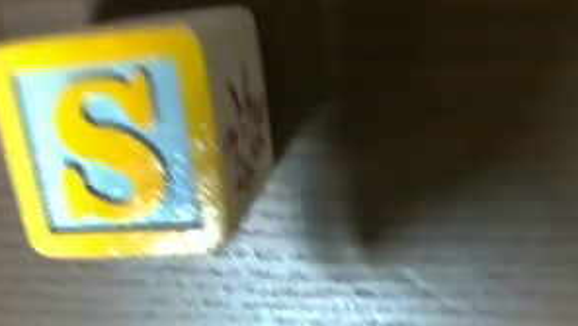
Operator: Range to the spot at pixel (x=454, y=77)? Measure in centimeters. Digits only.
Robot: 10.2
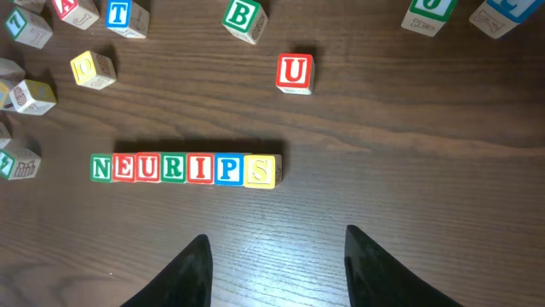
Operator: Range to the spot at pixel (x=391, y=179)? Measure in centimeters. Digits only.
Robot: 25.4
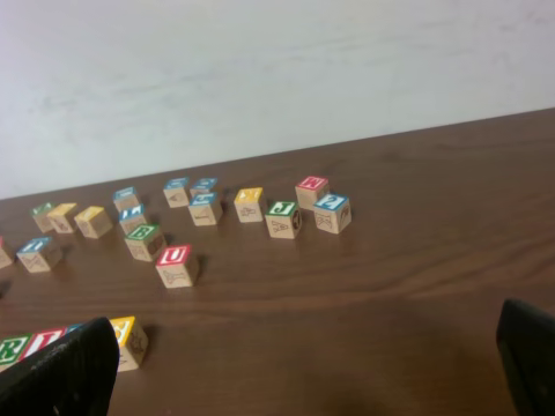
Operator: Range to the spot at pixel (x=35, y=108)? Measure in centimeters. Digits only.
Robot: 61.2
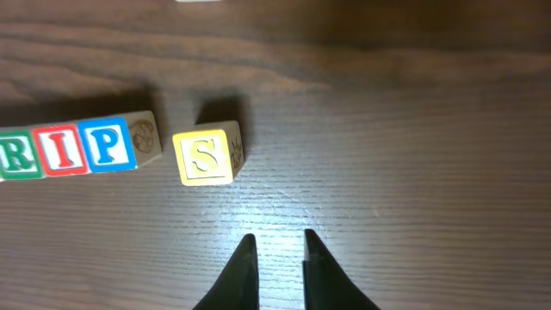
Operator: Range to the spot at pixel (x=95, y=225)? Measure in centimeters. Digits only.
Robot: 20.8
